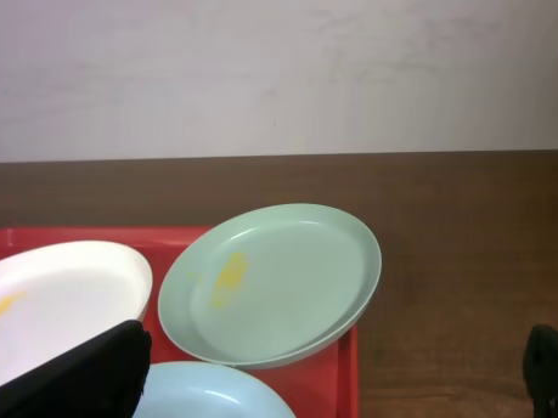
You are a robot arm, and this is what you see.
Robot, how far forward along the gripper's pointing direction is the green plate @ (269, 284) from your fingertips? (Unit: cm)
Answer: 21.3 cm
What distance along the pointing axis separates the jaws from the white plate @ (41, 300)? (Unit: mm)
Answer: 203 mm
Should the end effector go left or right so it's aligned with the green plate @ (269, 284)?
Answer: left
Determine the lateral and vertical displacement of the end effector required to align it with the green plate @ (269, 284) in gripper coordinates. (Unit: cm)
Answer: 5.9 cm left, then 14.4 cm down
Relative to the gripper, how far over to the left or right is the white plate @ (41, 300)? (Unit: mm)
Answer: 260 mm left
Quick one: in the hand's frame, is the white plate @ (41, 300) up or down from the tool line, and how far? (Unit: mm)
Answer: 155 mm down
